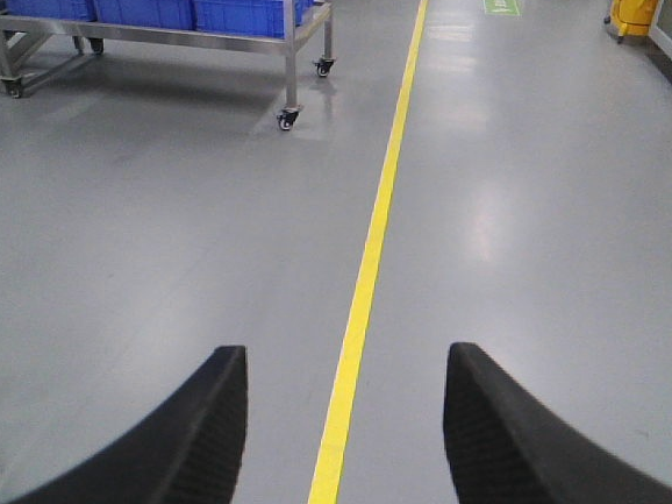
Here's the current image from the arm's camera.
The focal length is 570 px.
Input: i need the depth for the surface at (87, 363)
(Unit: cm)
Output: roughly 149.7 cm
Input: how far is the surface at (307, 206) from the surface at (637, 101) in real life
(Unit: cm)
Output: roughly 204.3 cm
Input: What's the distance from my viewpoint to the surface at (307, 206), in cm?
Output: roughly 213.6 cm
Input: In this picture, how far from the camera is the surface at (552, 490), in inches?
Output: roughly 2.7 in
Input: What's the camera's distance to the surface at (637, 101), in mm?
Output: roughly 3045 mm
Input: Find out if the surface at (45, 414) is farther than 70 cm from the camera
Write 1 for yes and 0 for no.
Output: 1
